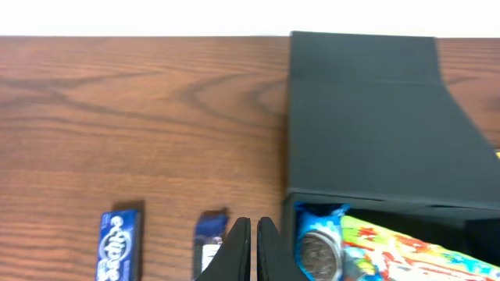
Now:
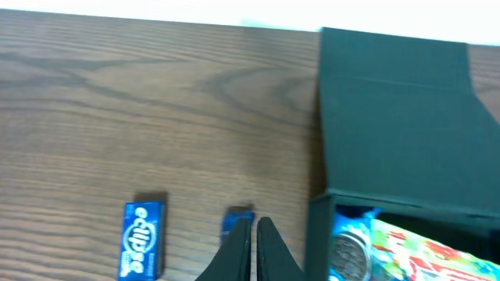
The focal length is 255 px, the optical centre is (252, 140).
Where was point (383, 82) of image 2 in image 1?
[352, 80]
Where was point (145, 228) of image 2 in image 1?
[121, 236]
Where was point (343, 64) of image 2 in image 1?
[313, 65]
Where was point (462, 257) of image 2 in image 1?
[434, 249]
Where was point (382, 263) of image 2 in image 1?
[354, 260]
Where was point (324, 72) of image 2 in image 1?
[295, 74]
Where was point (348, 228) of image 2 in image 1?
[317, 226]
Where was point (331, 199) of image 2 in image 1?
[291, 198]
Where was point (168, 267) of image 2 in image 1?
[145, 274]
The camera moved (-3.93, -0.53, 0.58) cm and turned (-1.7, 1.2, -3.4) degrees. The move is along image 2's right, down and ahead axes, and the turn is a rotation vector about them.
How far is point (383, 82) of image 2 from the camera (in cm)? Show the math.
In image 1: (352, 80)
Lens distortion: small
Without the rotation = (352, 80) rotated by (1.7, -1.2, 3.4) degrees = (350, 78)
Parallax in x = 350 − 383 = -33 px
Pixels from centre = 350 − 252 = 98 px
Depth = (focal length × move right − pixels from centre × move ahead) ÷ parallax = (255 × (-3.93) − 98 × 0.58) ÷ (-33) = (-1002.15 − 56.84) ÷ (-33) = -1058.99 ÷ (-33) = 32.1 cm
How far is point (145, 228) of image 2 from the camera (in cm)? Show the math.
In image 1: (121, 236)
Lens distortion: small
Without the rotation = (121, 236) rotated by (1.7, -1.2, 3.4) degrees = (110, 220)
Parallax in x = 110 − 145 = -35 px
Pixels from centre = 110 − 252 = -142 px
Depth = (focal length × move right − pixels from centre × move ahead) ÷ parallax = (255 × (-3.93) − (-142) × 0.58) ÷ (-35) = (-1002.15 − (-82.36)) ÷ (-35) = -919.79 ÷ (-35) = 26.3 cm
